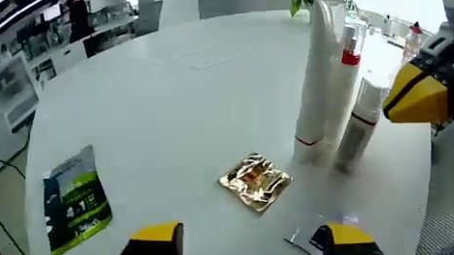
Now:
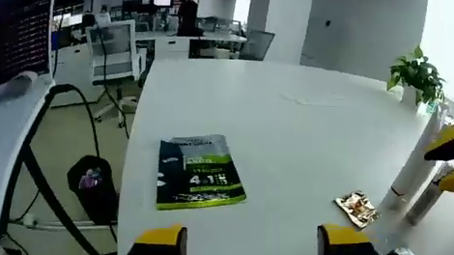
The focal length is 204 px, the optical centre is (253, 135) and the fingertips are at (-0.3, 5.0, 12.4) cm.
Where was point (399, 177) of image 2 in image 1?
[300, 122]
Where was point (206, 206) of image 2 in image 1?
[83, 239]
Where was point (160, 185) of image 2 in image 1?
[49, 230]
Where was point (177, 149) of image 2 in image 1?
[55, 182]
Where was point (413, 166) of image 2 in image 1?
[316, 103]
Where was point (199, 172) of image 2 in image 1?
[72, 202]
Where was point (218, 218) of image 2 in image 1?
[95, 250]
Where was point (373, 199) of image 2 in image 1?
[278, 158]
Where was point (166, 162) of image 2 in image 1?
[49, 202]
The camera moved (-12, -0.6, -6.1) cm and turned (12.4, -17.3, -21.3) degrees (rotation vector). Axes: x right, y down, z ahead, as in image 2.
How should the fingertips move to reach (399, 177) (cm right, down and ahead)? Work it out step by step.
Same point in image 1: (300, 122)
Lens distortion: too large to triangulate
Depth by eye ≈ 25.3 cm
Right of the camera ≈ 22.7 cm
Down from the camera ≈ 6.5 cm
From the fingertips = (right, down, depth) - fingertips = (22.7, 6.5, 25.3) - (-0.3, 5.0, 12.4) = (23.0, 1.5, 12.9) cm
Would closing now pinch that exact spot? no
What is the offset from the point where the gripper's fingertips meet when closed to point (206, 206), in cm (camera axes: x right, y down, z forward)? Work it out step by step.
Same point in image 1: (83, 239)
Lens distortion: too large to triangulate
Depth by eye ≈ 24.1 cm
Right of the camera ≈ -6.0 cm
Down from the camera ≈ 8.9 cm
From the fingertips = (right, down, depth) - fingertips = (-6.0, 8.9, 24.1) - (-0.3, 5.0, 12.4) = (-5.7, 3.9, 11.7) cm
Would closing now pinch that exact spot? no
